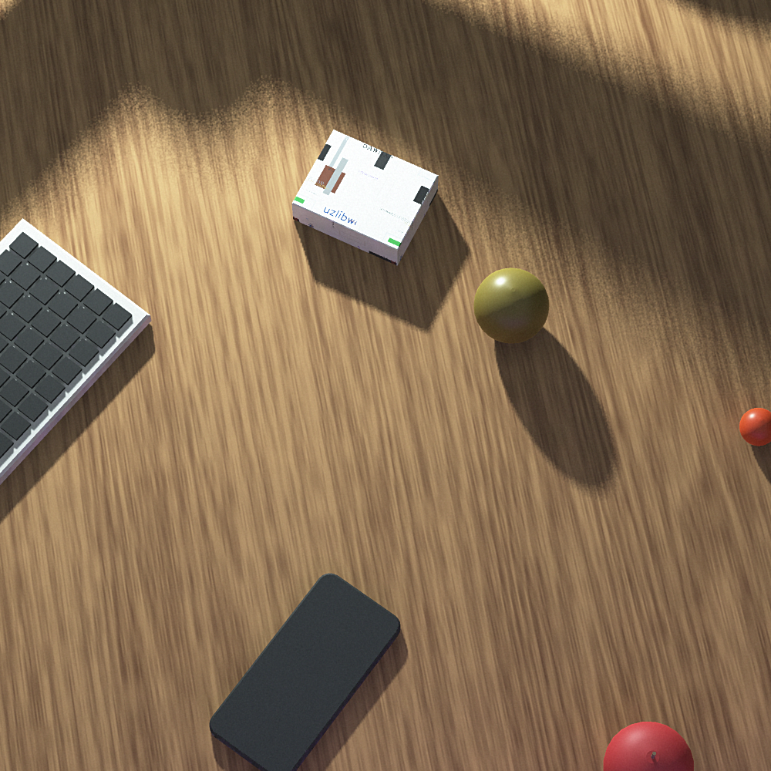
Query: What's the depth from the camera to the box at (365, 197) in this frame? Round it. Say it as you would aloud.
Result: six feet
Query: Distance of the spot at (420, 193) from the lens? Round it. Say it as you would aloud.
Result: six feet
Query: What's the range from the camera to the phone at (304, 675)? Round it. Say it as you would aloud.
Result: six feet
